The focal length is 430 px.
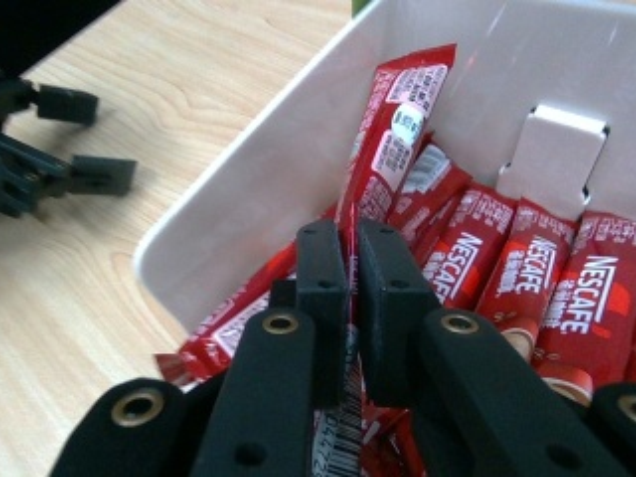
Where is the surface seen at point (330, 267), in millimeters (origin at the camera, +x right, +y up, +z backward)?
(2, -6, -85)

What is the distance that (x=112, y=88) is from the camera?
356 millimetres

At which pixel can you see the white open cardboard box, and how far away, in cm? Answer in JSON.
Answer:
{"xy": [239, 189], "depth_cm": 12.8}

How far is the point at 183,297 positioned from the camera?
0.422 ft

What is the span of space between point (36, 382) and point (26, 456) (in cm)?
3.6

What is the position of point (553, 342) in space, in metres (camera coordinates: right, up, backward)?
(0.064, -0.028, -0.120)

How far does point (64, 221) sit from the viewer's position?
0.28m

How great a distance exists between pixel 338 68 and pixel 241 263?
7.1cm

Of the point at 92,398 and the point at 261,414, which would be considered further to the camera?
the point at 92,398

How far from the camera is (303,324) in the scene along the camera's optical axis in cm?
7.1

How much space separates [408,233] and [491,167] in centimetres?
5.1

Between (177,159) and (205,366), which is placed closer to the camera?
(205,366)

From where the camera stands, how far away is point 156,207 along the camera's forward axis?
273 mm

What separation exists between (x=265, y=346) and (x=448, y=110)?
0.14 meters

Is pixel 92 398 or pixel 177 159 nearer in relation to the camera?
pixel 92 398

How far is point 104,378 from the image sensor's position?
0.21 metres

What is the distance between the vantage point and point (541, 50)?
0.455 ft

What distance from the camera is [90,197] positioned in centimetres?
28.9
